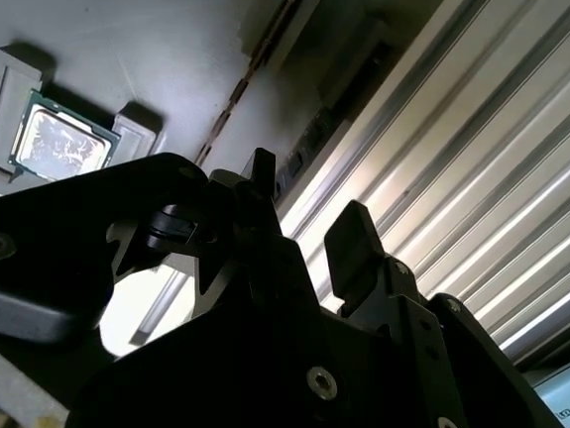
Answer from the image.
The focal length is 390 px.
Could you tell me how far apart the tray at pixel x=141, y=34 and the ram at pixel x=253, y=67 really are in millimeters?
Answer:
46 mm
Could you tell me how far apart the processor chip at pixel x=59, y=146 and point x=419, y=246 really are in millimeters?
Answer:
187 mm
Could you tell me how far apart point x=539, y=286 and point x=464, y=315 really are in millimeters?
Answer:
176 mm
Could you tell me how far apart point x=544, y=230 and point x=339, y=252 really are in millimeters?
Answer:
152 mm
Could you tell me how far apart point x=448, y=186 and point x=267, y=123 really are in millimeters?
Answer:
101 mm
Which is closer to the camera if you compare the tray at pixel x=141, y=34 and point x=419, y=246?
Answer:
The tray at pixel x=141, y=34
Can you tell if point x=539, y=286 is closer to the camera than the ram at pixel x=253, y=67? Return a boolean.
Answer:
False
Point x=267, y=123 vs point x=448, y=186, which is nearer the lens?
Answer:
Point x=267, y=123
